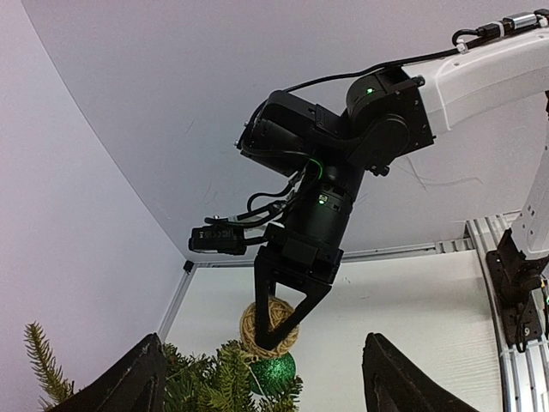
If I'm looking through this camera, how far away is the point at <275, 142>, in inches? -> I'd say 9.6 in.
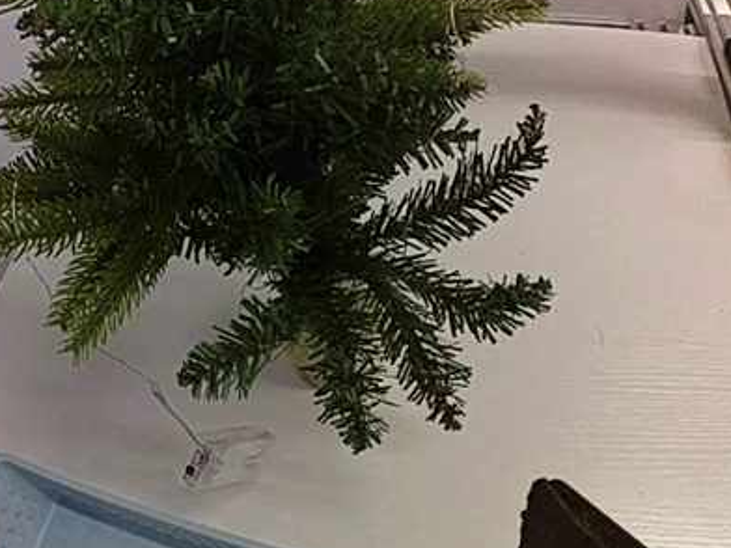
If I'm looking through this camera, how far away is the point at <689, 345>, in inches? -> I'd say 17.7 in.
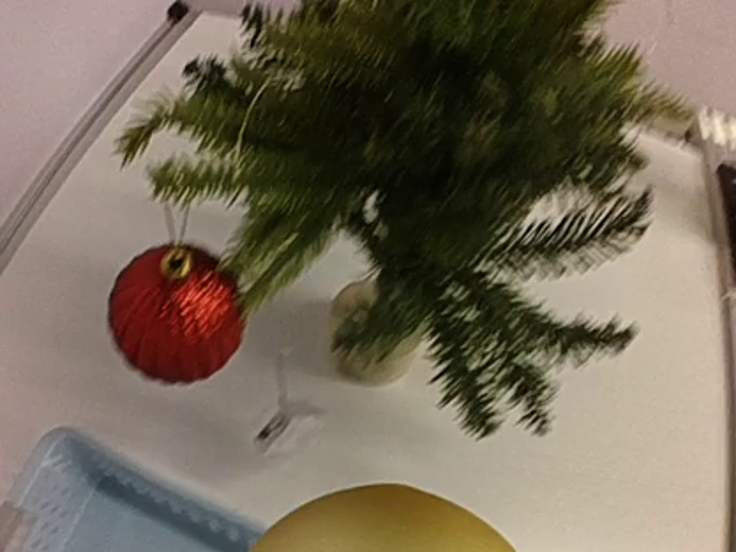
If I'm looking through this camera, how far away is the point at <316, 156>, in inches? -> I'd say 8.6 in.
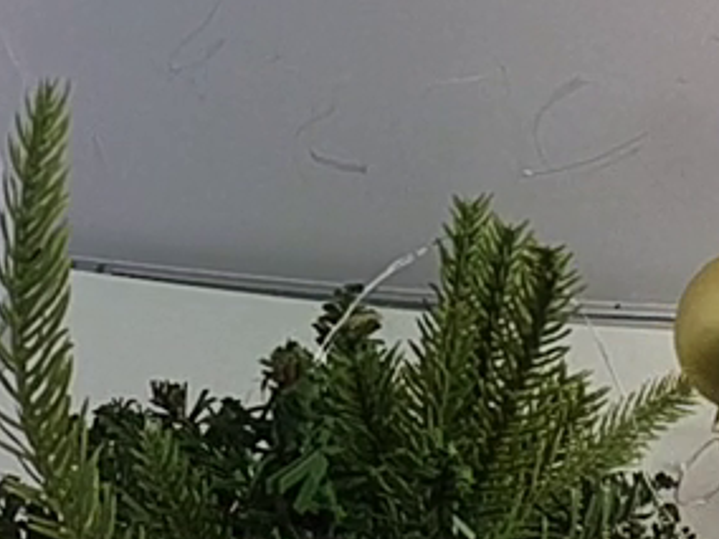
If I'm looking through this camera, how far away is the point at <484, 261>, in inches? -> I'd say 8.6 in.
